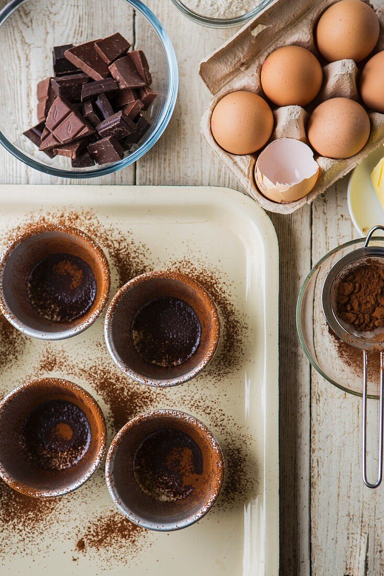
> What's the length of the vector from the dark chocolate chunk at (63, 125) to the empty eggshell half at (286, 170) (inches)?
6.3 inches
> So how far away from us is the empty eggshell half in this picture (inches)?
18.9 inches
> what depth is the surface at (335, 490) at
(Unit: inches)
19.8 inches
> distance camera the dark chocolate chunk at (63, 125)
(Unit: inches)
18.8 inches
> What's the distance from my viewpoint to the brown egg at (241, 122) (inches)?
18.2 inches
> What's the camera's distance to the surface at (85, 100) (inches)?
19.0 inches
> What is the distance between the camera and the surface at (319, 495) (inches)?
19.8 inches
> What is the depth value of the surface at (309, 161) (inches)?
18.6 inches
